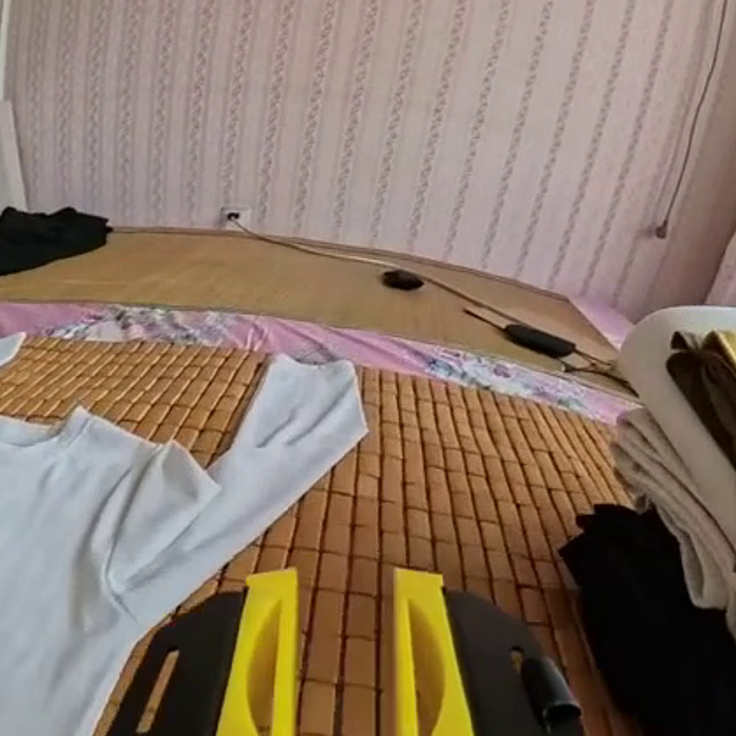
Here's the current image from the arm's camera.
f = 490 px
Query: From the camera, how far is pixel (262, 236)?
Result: Looks like 137.4 centimeters.
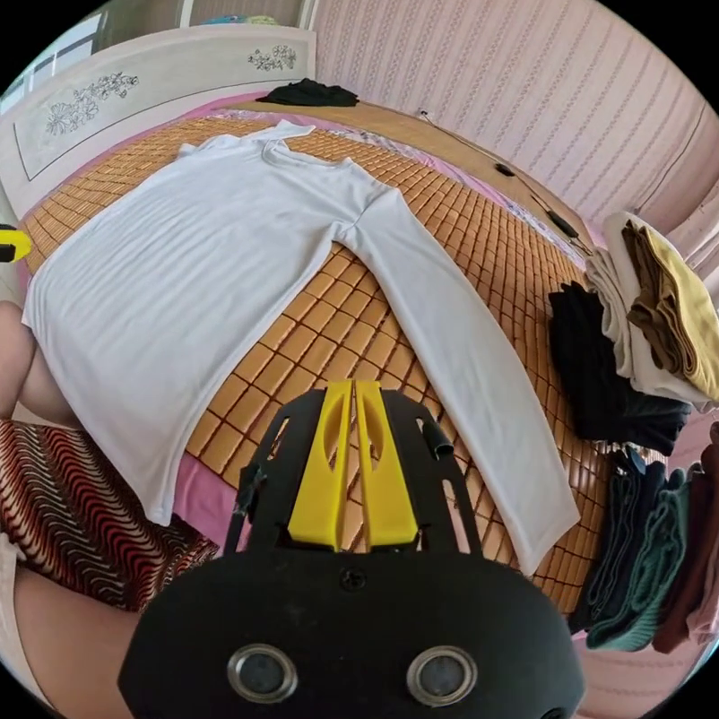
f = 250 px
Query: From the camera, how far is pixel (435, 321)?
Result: Looks like 24.9 centimeters.
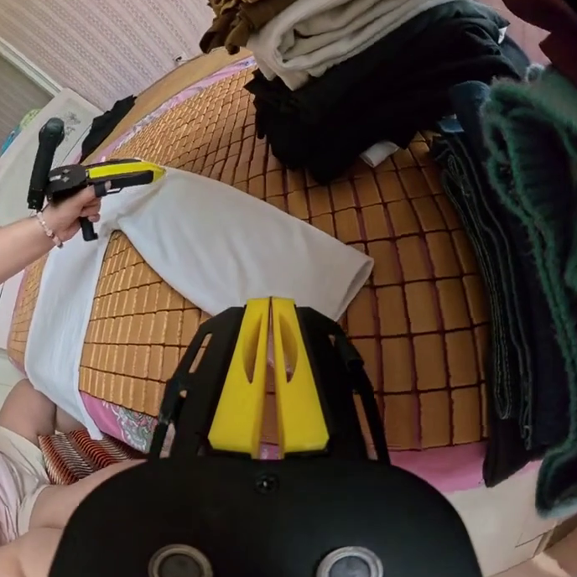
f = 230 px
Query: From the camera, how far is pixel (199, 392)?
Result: Looks like 6.6 centimeters.
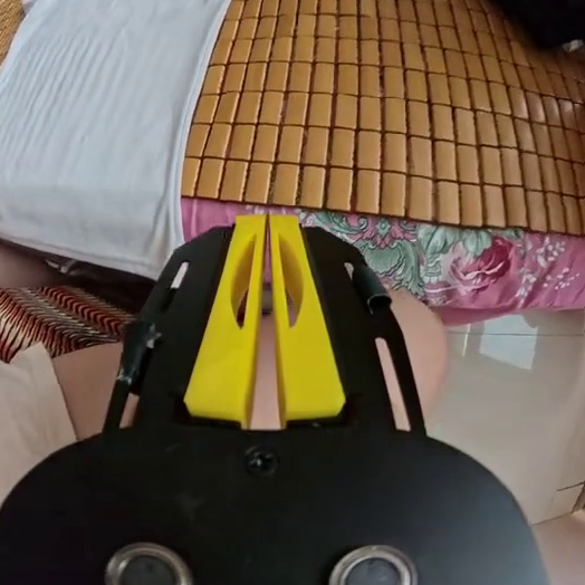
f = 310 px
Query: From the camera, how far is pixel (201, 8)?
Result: Looks like 24.2 centimeters.
